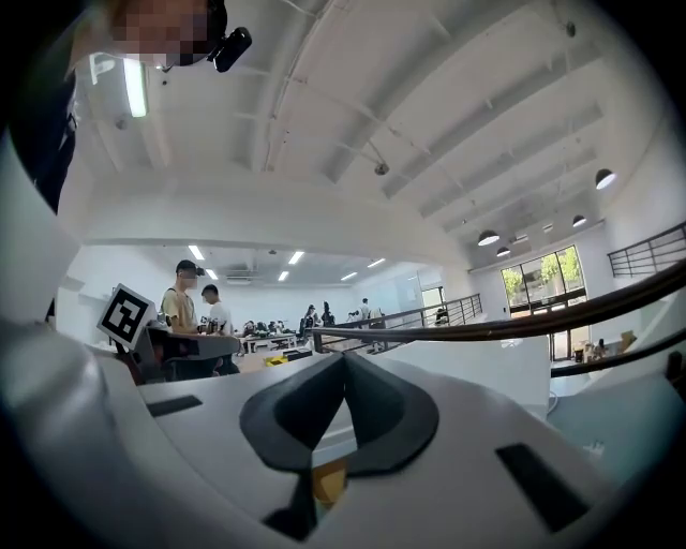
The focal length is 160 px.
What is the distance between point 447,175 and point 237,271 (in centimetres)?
659.7

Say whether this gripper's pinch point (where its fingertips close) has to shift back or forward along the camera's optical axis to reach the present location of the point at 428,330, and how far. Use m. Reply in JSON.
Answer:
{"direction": "forward", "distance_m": 0.623}

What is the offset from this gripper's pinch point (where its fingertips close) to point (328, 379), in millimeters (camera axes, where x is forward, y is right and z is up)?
(-21, -3, -10)

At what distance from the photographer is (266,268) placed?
16.721 ft

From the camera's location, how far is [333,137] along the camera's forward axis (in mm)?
2075

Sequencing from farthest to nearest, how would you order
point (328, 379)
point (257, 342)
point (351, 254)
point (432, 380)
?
point (257, 342) → point (351, 254) → point (328, 379) → point (432, 380)

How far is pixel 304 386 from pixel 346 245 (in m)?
2.72

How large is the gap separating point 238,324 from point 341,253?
4.48 metres

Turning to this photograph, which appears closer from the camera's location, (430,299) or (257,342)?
(257,342)

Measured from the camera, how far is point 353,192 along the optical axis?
10.356ft

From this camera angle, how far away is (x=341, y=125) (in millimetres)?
1893

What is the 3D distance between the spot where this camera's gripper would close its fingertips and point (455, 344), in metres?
0.50

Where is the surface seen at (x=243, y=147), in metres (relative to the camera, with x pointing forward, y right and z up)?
(1.801, -1.516, 1.868)

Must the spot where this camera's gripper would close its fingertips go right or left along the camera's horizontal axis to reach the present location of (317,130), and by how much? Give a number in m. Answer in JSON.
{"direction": "left", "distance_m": 0.403}

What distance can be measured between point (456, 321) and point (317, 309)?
4497mm

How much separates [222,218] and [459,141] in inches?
157.14

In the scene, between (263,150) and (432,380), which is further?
(263,150)

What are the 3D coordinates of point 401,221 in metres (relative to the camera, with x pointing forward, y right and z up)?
(3.761, 1.365, 1.273)

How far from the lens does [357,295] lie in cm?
561.1

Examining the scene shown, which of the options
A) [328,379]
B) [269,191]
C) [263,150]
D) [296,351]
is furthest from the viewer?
[269,191]

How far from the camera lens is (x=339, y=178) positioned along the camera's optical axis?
2.76 m

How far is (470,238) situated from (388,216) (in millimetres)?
3814

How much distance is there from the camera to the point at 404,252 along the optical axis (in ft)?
11.50

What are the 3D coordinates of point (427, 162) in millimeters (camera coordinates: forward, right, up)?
(2635, 1607, 2192)

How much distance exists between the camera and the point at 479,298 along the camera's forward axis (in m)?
4.98

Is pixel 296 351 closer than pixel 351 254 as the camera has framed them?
Yes

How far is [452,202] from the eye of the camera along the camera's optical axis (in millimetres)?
3548
